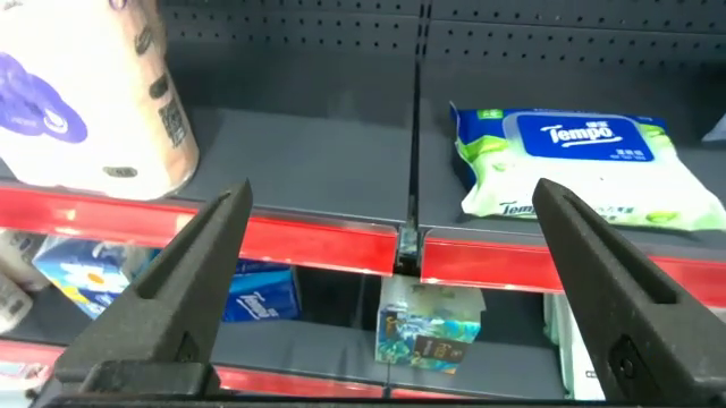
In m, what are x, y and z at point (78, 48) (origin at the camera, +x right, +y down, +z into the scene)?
(-0.173, -0.094, 0.223)

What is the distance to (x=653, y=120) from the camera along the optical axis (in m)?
0.33

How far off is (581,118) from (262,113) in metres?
0.30

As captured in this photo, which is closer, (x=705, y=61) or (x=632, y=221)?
(x=632, y=221)

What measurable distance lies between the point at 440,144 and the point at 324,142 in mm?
116

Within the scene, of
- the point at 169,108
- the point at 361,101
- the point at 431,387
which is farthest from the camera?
the point at 431,387

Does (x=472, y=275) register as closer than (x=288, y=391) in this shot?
Yes

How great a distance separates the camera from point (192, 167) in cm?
32.7

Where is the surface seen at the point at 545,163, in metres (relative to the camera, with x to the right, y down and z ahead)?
(0.140, -0.030, 0.284)

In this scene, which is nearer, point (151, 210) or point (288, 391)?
point (151, 210)

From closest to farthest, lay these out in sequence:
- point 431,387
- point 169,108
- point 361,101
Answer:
point 169,108
point 361,101
point 431,387

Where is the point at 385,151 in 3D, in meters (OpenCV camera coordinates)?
(0.022, -0.050, 0.362)

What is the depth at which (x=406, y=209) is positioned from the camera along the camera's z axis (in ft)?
1.03

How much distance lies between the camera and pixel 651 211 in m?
0.28

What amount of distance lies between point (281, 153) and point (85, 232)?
18.8 centimetres

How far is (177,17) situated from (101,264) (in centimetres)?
35.6

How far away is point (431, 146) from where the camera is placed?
370 millimetres

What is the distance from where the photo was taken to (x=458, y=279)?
30.9cm

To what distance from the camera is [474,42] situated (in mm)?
462

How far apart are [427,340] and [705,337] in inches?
19.29

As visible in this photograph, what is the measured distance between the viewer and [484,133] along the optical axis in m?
0.32

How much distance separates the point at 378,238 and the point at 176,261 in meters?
0.22

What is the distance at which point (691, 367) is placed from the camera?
0.206 ft
